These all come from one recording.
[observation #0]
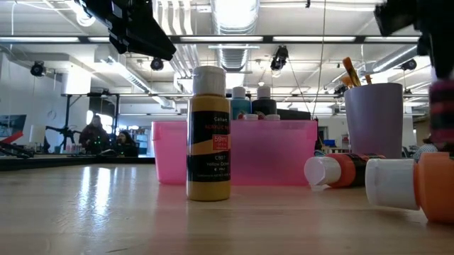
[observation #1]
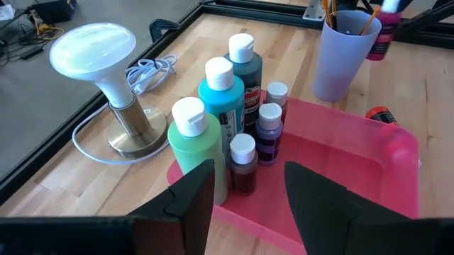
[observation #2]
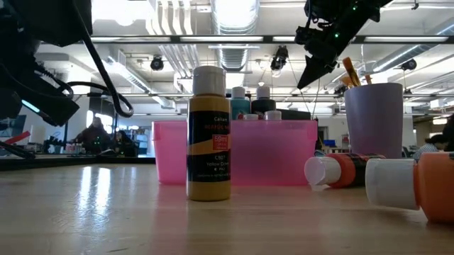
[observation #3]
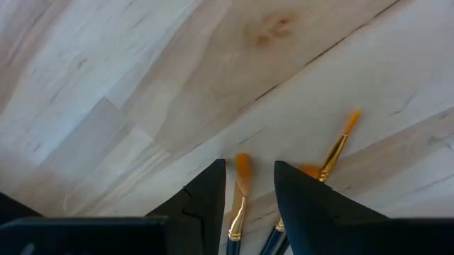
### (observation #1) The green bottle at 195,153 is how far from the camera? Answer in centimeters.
19.6 cm.

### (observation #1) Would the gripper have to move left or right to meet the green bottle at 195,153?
Looks like left.

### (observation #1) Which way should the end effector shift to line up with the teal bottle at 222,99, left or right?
That's left.

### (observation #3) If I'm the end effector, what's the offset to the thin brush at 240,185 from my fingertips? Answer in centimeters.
The fingertips need to go 0.4 cm to the left, 1.1 cm down and 0.3 cm forward.

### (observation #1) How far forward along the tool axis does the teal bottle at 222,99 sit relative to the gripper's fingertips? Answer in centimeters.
About 13.0 cm along the axis.

